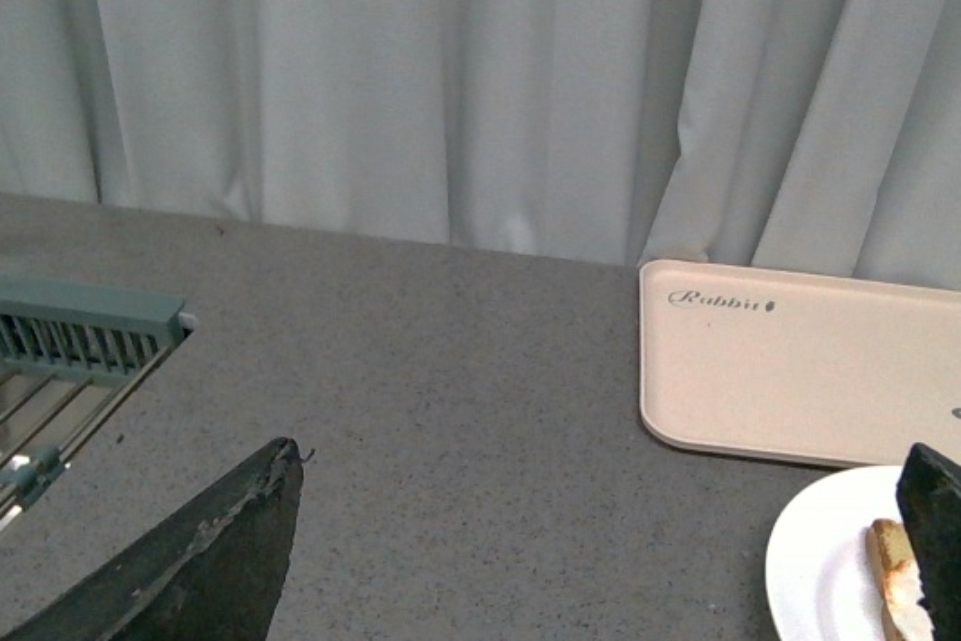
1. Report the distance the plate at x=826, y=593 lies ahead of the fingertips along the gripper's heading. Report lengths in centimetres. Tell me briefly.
Approximately 19.1 cm.
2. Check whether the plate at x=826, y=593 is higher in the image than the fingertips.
No.
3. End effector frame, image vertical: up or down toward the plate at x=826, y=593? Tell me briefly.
Down in the wrist-cam view.
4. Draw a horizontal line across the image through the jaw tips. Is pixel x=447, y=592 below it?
Yes.
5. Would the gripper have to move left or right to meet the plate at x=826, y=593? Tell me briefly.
Right!
